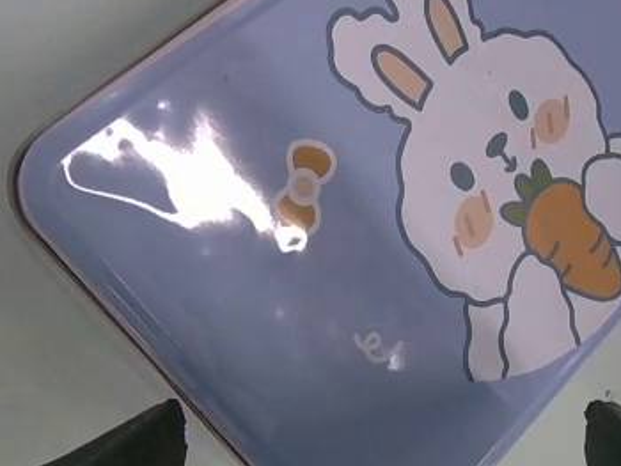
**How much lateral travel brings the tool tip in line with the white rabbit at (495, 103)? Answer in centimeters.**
2.6 cm to the right

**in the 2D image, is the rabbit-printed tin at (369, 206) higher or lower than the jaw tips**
higher

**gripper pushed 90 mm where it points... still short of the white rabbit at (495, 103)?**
no

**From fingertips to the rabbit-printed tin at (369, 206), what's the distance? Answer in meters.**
0.044 m

